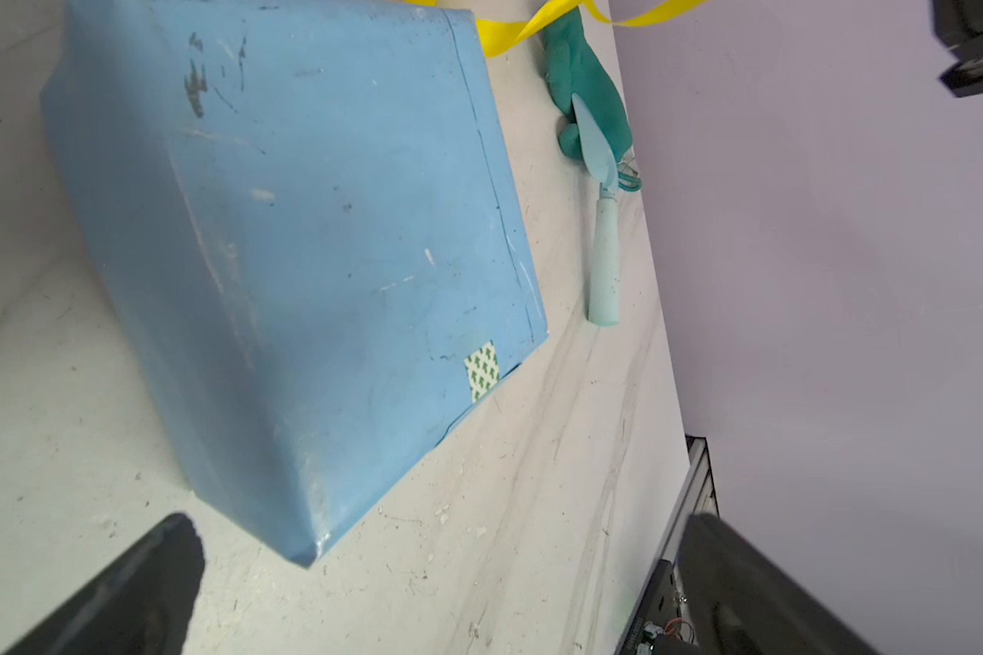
Query: In 3D, how far are the fingertips from the light blue gift box @ (273, 130)? Round it.
Result: approx 10 cm
